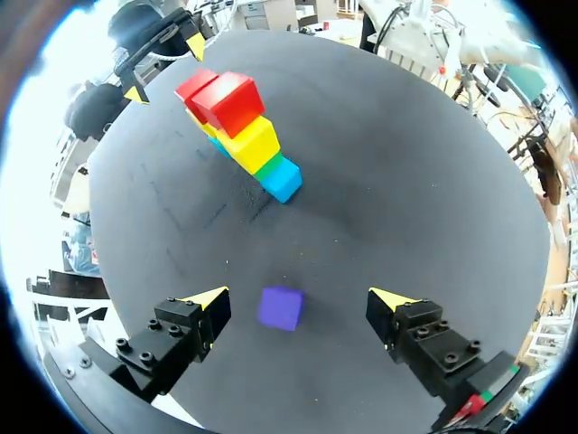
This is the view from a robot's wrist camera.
purple cube in view: yes
3D distance between point 402,199 and point 262,230 (inches): 5.9
